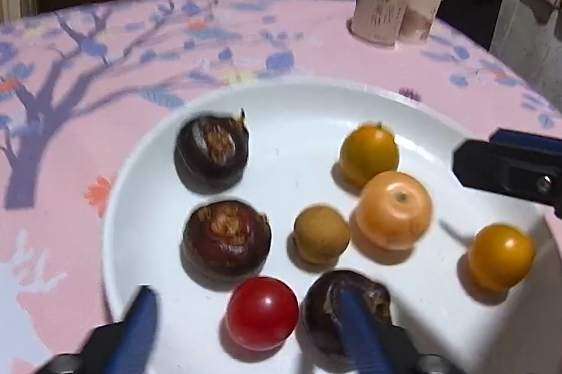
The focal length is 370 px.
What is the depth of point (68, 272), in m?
0.171
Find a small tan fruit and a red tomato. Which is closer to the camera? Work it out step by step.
Small tan fruit: pixel (320, 233), depth ≈ 16.7 cm
Red tomato: pixel (260, 313), depth ≈ 13.5 cm
Compare the depths: 13.5 < 16.7
Closer: red tomato
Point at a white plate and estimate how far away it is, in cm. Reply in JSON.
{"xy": [378, 103], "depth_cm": 25.6}
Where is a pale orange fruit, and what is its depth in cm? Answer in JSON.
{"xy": [394, 209], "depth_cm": 17.5}
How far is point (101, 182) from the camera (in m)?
0.216
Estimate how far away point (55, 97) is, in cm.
27.8
